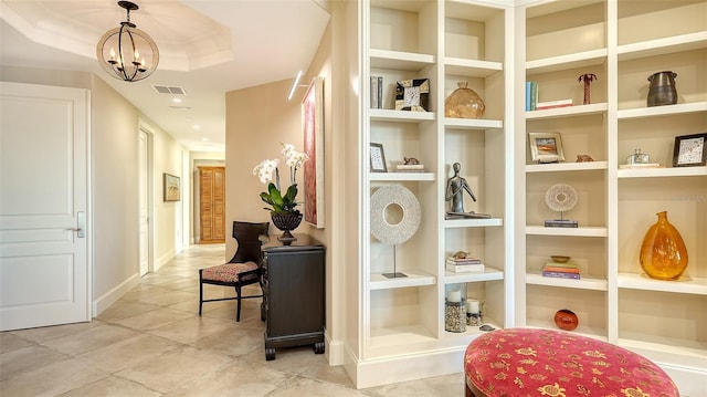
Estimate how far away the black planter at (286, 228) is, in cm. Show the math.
Endpoints: (286, 212), (286, 245)
Actual size ≈ 28.3 cm
Apparent size = 245 − 212 = 33 px
Focal length ≈ 350 px
Distance = focal length × actual size / apparent size = 350 × 28.3 / 33 = 300.2 cm
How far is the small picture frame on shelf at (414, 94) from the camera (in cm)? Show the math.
Endpoints: (395, 94), (429, 94)
Actual size ≈ 24.8 cm
Apparent size = 429 − 395 = 34 px
Distance = focal length × actual size / apparent size = 350 × 24.8 / 34 = 255.3 cm
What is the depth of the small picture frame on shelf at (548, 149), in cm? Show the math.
Endpoints: (529, 148), (562, 148)
Actual size ≈ 24.7 cm
Apparent size = 562 − 529 = 33 px
Distance = focal length × actual size / apparent size = 350 × 24.7 / 33 = 262.0 cm
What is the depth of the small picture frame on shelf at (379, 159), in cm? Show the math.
Endpoints: (377, 143), (378, 172)
Actual size ≈ 20.7 cm
Apparent size = √((378 − 377)² + (172 − 143)²) = 29 px
Distance = focal length × actual size / apparent size = 350 × 20.7 / 29 = 249.8 cm
